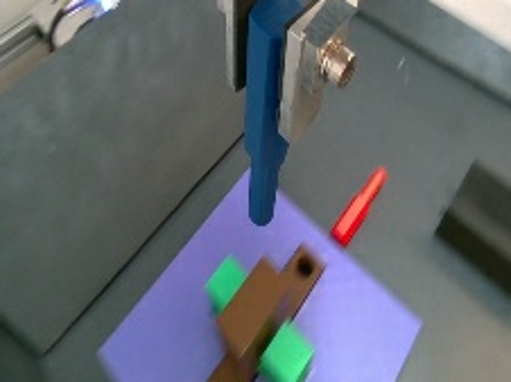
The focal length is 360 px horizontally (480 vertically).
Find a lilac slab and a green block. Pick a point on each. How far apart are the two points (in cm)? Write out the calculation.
Lilac slab: pixel (168, 346), depth ≈ 35.3 cm
Green block: pixel (286, 360), depth ≈ 28.8 cm
Gap across the image ≈ 11.2 cm
Depth gap = 35.3 − 28.8 = 6.5 cm
Total distance = √(gap across the image² + depth gap²) = √(11.2² + 6.5²) = 12.9 cm
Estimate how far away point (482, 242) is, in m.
0.395
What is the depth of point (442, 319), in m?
0.398
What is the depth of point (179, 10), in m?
0.485
